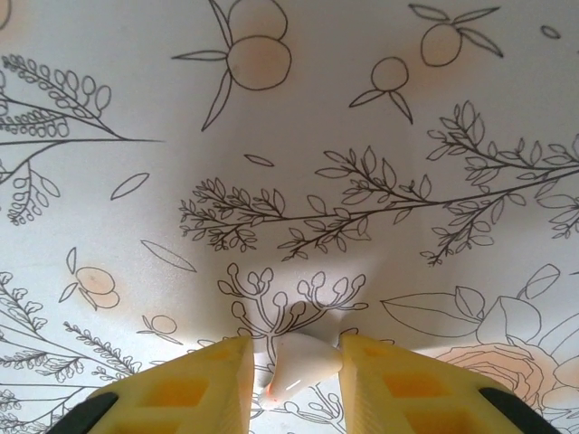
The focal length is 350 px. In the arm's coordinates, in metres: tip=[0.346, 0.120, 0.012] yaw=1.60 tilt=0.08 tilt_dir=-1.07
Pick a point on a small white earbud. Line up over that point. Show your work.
Small white earbud: at (306, 361)
Where the gripper would land: (296, 351)
Offset right in the picture: about 0.003 m
Offset up in the picture: about 0.000 m
Picture right, in the arm's axes = (cos(yaw), sin(yaw)) = (cos(1.60), sin(1.60)) = (-0.029, 1.000)
Picture up, in the arm's axes = (-sin(yaw), cos(yaw)) = (-1.000, -0.029)
Move = offset right * picture right + offset up * picture up = 0.003 * (-0.029, 1.000) + 0.000 * (-1.000, -0.029) = (0.000, 0.003) m
New position = tip + move = (0.346, 0.120) + (0.000, 0.003) = (0.346, 0.123) m
Length of the move = sqrt(0.000^2 + 0.003^2) = 0.003 m
Lined up before moving (within 0.02 m)? 0.003 < 0.02, so yes
